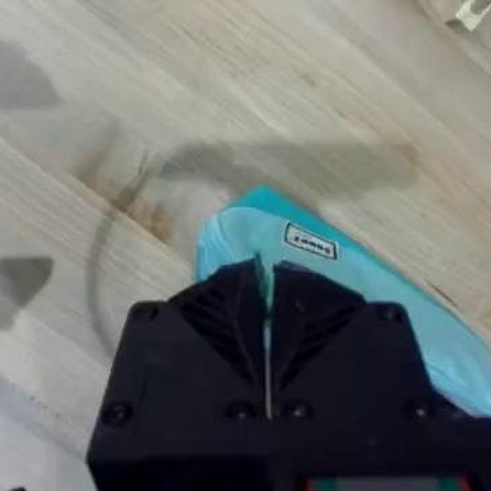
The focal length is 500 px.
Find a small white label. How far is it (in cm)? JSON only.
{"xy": [302, 239], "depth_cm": 27.6}
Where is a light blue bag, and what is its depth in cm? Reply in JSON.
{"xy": [265, 229], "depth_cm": 26.6}
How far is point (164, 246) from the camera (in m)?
0.34
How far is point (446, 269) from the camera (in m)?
0.35
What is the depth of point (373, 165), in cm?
34.0
